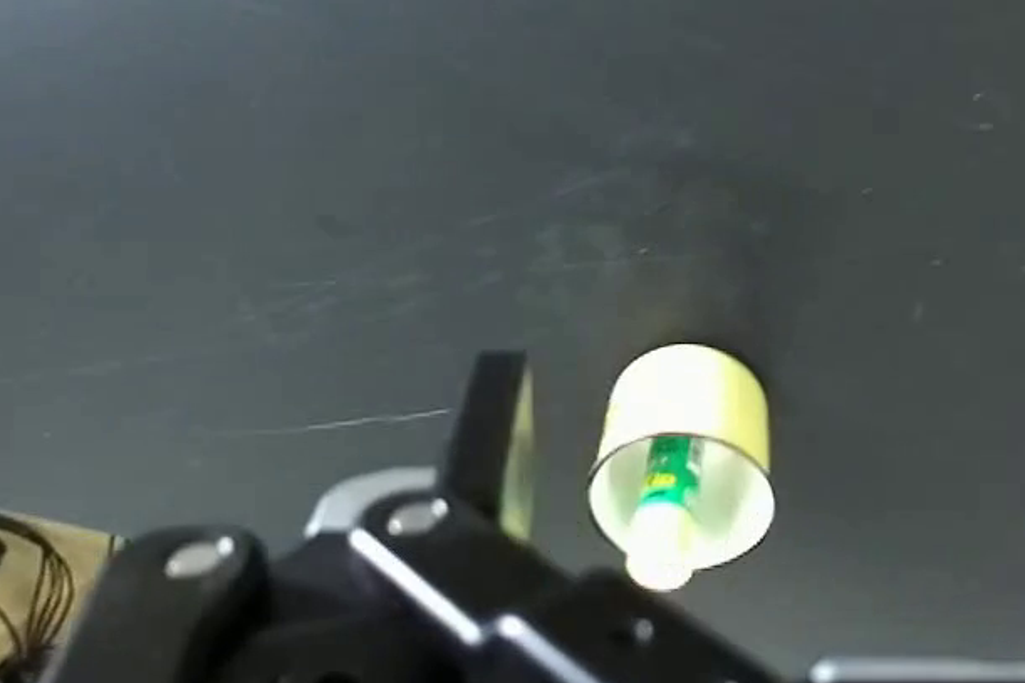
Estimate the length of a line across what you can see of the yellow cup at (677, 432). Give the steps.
True span ≈ 12.6 cm
Endpoints: (673, 345), (684, 584)
Span in pixels = √((684 - 673)² + (584 - 345)²) = 239 px
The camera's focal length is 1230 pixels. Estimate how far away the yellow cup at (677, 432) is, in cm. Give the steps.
Depth = focal length · true span / span in pixels = 1230 · 12.6 / 239 = 64.8 cm
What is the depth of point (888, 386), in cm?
67.9
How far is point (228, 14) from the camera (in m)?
0.601
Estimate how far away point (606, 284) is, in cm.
66.1
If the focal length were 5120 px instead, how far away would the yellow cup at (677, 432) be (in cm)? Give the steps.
Depth = focal length · true span / span in pixels = 5120 · 12.6 / 239 = 269.9 cm
